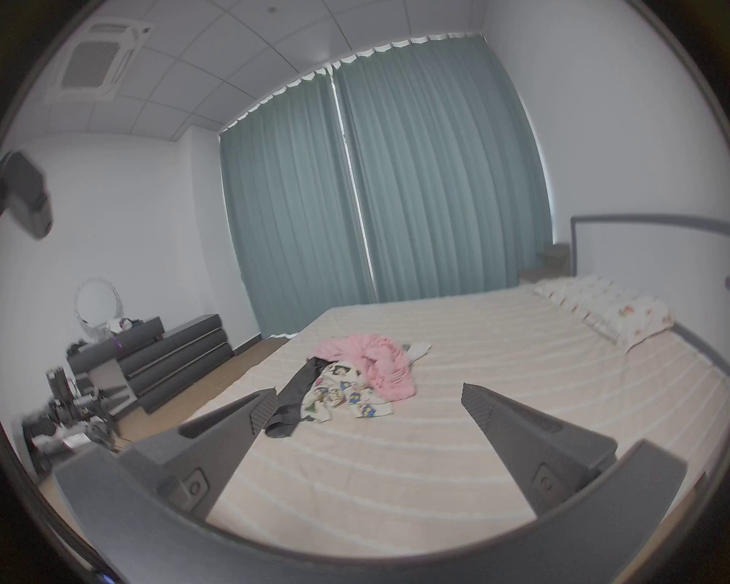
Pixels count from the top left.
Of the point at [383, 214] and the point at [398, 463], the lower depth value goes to the point at [398, 463].
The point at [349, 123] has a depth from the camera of 1.44 meters.
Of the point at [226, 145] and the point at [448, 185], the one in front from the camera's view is the point at [448, 185].
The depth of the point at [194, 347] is 1.57 meters.
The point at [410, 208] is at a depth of 1.52 meters.
